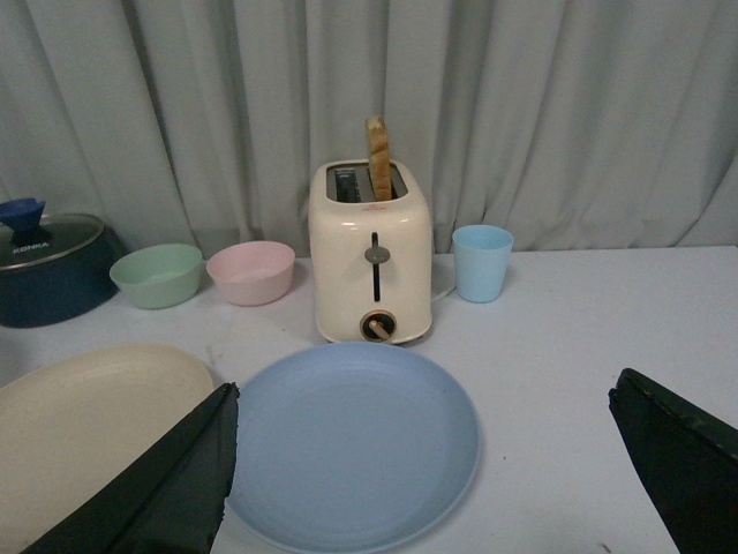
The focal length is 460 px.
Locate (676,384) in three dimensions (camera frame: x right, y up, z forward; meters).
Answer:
(0.317, -0.106, 0.470)

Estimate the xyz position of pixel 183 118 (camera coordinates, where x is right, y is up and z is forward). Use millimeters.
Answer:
(-246, 218, 604)

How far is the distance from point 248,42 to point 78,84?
21.9 cm

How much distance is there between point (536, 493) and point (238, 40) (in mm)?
579

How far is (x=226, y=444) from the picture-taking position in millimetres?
89

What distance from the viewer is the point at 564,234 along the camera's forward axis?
0.712 metres

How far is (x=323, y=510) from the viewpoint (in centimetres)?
35.7

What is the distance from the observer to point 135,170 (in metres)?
0.630

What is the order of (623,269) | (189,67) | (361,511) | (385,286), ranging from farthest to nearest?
(623,269)
(189,67)
(385,286)
(361,511)

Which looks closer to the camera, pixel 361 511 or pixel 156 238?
pixel 361 511

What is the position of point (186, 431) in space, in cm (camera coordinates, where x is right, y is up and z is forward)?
(-3.2, -2.6, 8.0)

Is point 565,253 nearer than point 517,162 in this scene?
No

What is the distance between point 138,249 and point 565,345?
62.7 cm

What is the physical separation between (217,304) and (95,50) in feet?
1.113

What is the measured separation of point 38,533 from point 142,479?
387mm

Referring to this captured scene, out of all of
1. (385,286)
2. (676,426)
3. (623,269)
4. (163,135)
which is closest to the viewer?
(676,426)

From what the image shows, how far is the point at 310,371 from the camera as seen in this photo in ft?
1.615

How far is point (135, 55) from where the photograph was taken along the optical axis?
0.555 m

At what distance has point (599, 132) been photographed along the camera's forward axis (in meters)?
0.611

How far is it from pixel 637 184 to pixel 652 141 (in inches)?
2.48

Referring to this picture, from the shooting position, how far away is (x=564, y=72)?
0.569 m

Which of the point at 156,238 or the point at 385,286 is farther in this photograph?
the point at 156,238

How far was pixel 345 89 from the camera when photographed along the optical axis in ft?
1.906
